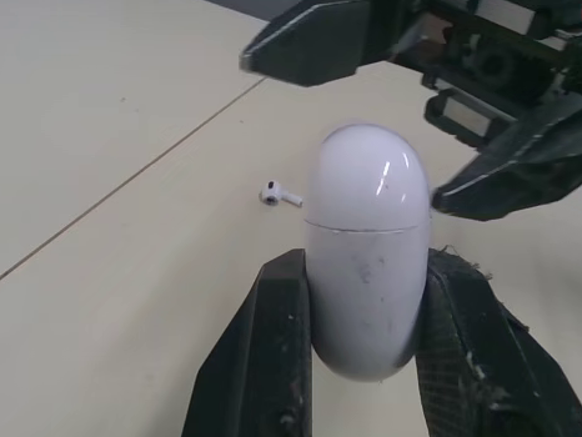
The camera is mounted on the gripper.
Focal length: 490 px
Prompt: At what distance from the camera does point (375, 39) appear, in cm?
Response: 15.6 centimetres

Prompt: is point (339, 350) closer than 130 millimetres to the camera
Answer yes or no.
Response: yes

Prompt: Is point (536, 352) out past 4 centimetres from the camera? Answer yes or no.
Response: yes

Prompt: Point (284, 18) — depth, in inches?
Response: 5.2 inches

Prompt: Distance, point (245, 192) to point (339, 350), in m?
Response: 0.276 metres

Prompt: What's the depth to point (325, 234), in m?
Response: 0.076 metres

